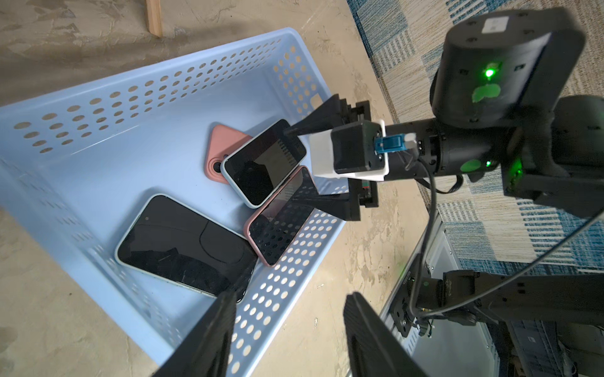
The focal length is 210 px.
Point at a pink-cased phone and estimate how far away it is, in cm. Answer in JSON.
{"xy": [227, 139], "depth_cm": 28.6}
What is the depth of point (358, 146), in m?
0.143
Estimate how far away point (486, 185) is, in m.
0.560
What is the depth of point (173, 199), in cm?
23.3
